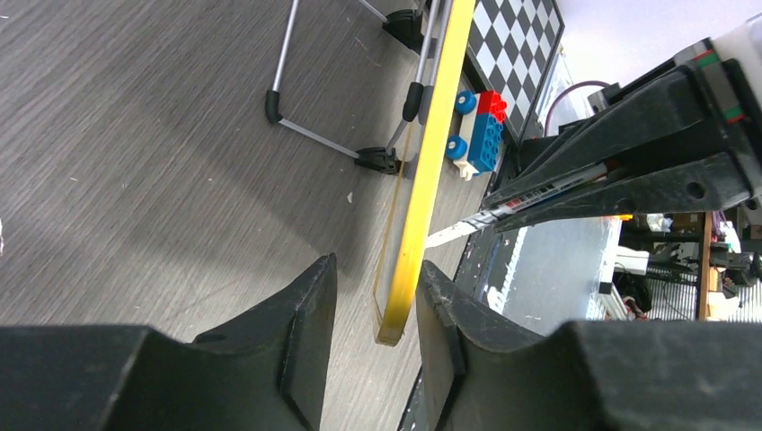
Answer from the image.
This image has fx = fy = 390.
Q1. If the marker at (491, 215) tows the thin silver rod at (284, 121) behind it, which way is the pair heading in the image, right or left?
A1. right

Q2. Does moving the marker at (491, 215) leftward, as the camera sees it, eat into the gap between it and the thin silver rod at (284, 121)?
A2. yes

